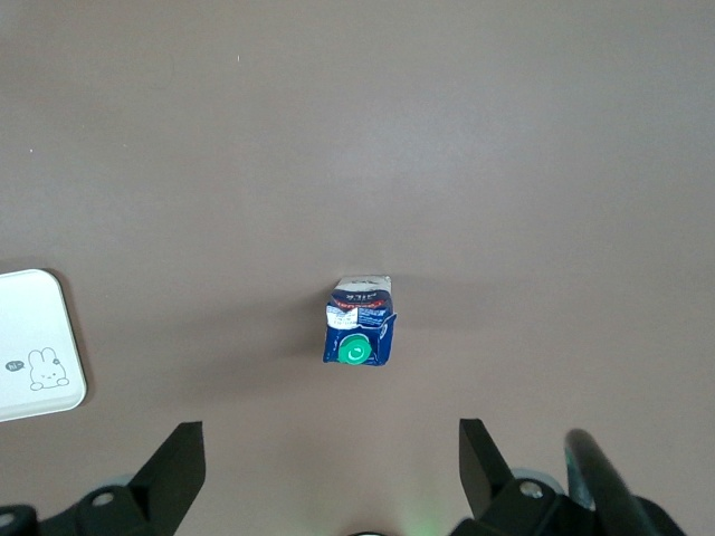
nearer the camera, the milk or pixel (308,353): the milk
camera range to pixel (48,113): 60.4 cm
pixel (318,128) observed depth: 60.9 cm
